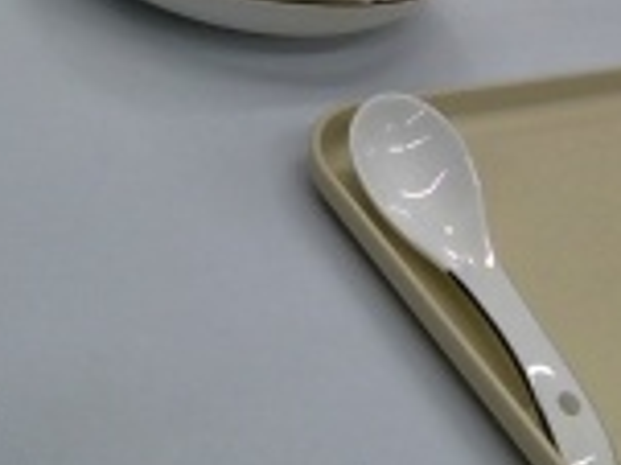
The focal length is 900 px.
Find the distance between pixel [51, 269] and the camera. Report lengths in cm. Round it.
Depth: 24 centimetres.
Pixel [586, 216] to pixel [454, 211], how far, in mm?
61 millimetres or so.
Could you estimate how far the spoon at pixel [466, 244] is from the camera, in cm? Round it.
I'd say 26 centimetres.
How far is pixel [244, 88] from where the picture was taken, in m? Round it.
0.32 metres.
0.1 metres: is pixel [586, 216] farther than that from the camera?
yes
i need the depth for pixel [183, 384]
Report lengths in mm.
Depth: 219 millimetres.
